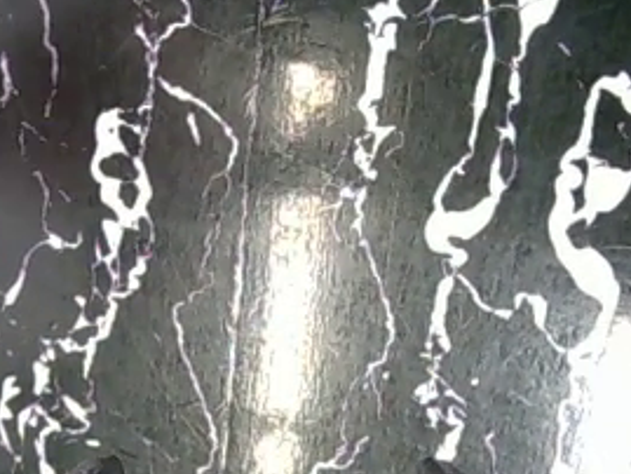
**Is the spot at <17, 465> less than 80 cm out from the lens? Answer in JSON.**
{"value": true}

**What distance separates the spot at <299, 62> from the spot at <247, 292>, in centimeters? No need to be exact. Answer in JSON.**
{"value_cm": 8}

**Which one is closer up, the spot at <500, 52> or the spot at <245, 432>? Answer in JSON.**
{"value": "spot at <500, 52>"}

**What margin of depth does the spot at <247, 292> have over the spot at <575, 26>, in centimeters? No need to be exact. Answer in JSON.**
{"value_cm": 5}

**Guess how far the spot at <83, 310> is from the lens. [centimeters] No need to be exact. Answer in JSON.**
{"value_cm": 37}

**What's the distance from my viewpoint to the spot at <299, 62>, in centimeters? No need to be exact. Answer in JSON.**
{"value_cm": 32}

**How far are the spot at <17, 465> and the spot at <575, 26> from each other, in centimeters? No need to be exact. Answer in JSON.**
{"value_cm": 29}

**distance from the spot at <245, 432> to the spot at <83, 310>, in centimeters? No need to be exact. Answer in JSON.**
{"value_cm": 8}

